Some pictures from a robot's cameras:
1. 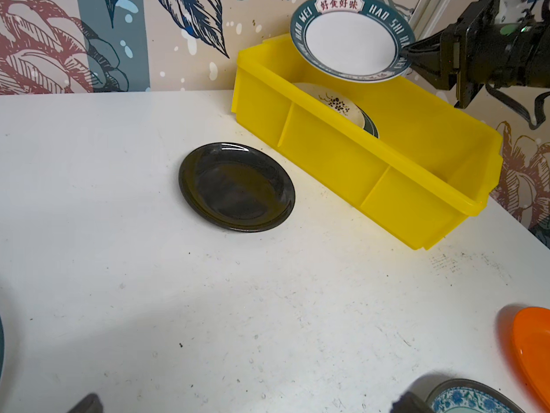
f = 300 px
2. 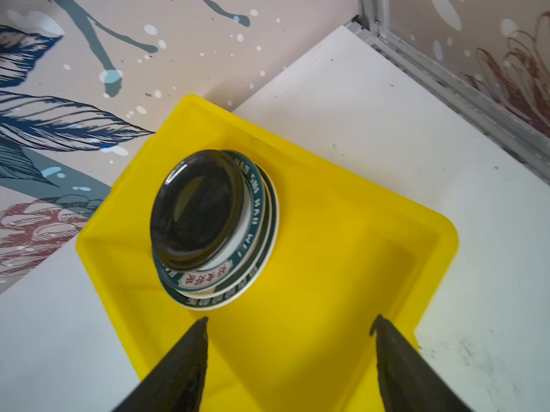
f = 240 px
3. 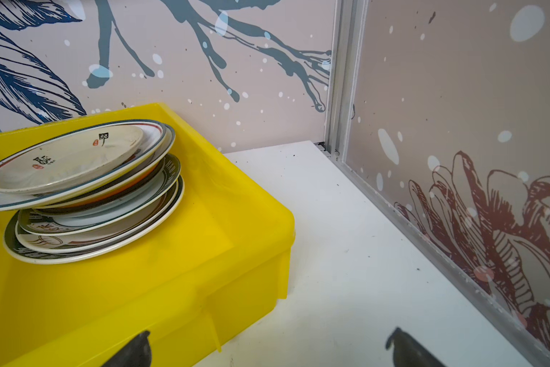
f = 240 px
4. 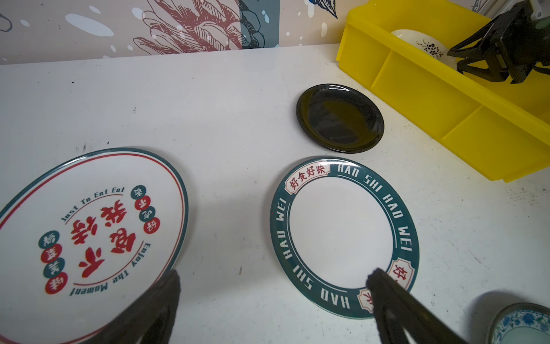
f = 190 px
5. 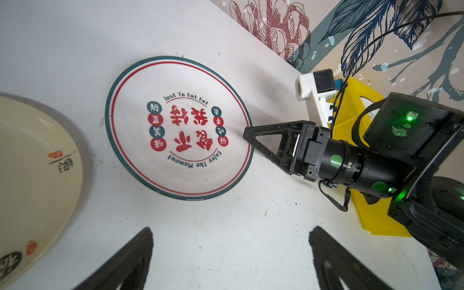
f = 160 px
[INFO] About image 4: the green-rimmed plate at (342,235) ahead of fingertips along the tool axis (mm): 122
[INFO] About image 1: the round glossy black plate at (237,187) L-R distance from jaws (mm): left by 9
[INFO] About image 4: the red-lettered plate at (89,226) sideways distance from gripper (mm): left by 212
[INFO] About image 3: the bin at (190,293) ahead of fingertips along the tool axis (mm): 35
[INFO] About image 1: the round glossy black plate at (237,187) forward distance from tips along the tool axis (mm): 315
